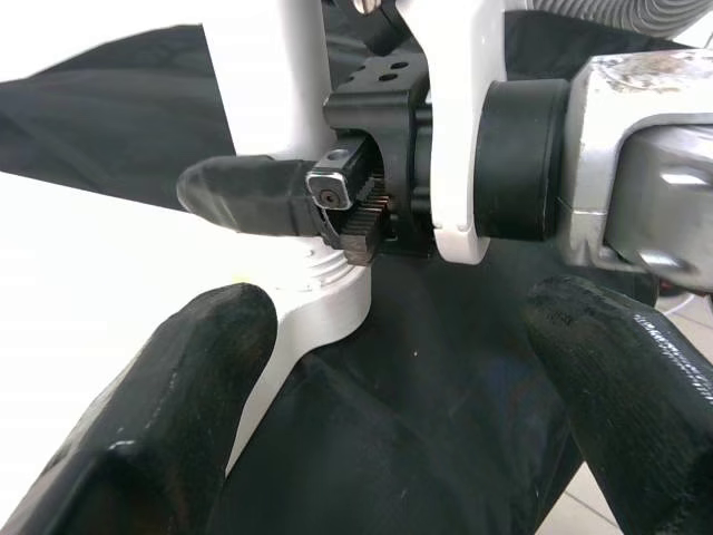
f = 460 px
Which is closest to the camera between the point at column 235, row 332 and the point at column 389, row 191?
point at column 235, row 332
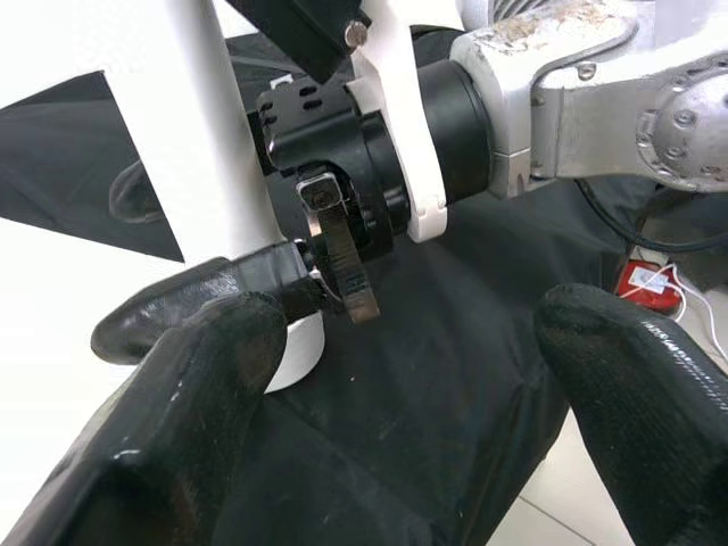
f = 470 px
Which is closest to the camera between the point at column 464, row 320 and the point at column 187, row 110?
point at column 187, row 110
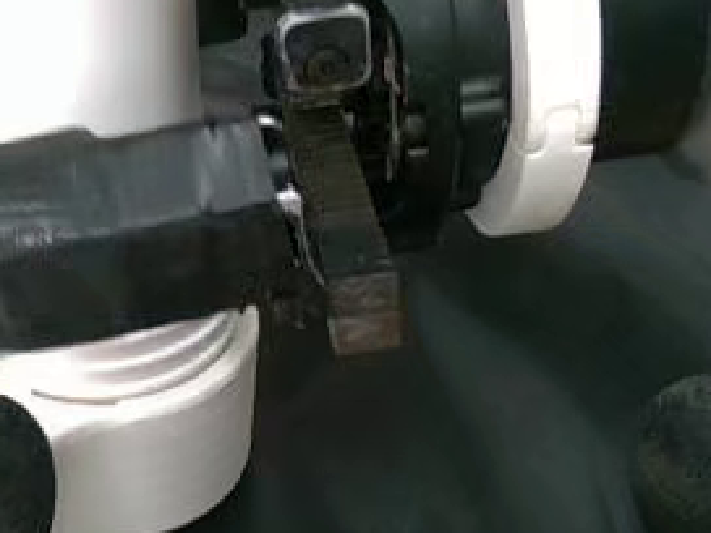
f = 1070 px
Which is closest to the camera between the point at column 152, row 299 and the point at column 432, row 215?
point at column 152, row 299
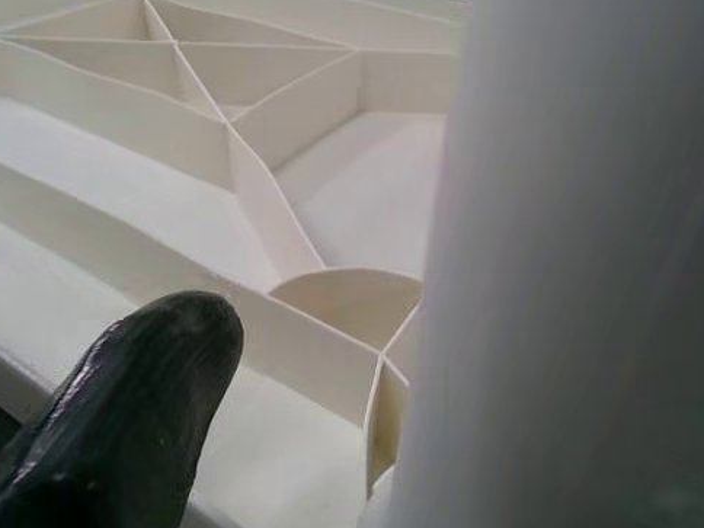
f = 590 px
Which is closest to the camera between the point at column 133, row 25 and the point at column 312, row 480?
point at column 312, row 480
